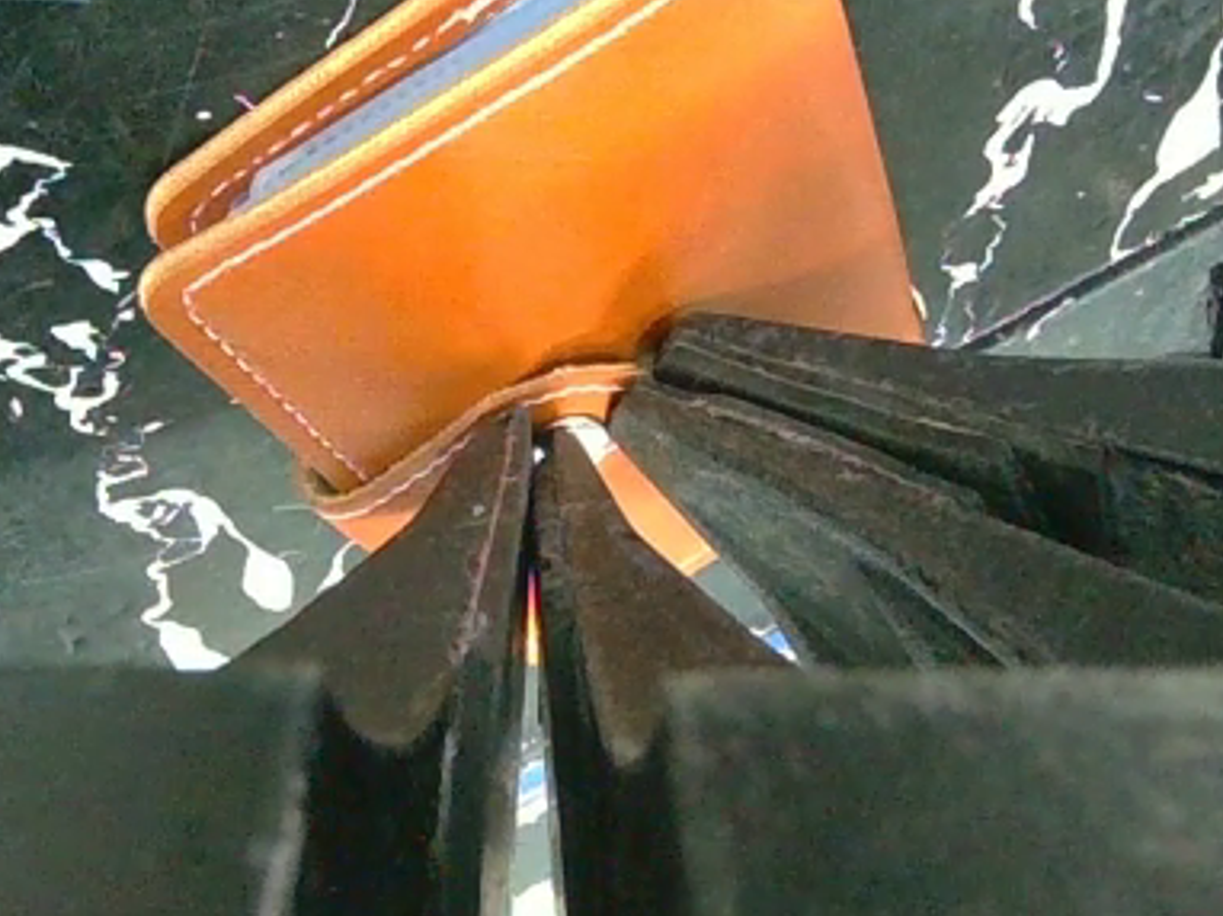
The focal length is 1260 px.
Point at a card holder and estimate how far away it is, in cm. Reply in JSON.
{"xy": [568, 203], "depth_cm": 13.0}
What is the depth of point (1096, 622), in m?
0.099
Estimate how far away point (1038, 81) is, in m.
0.180
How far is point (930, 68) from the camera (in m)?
0.167
